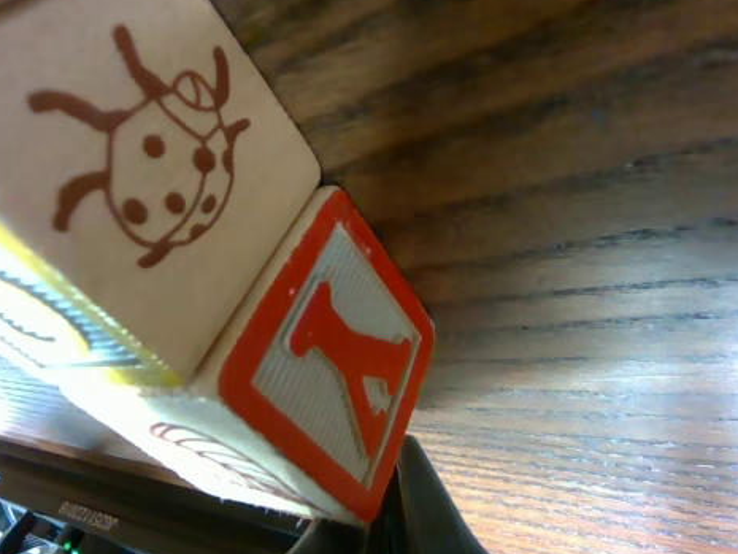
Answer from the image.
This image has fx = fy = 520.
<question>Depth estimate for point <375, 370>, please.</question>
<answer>About 2.6 inches from the camera.</answer>
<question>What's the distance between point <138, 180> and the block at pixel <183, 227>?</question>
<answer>The distance is about 0.2 inches.</answer>
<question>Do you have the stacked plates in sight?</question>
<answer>no</answer>
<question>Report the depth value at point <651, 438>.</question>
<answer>It's roughly 3.2 inches from the lens.</answer>
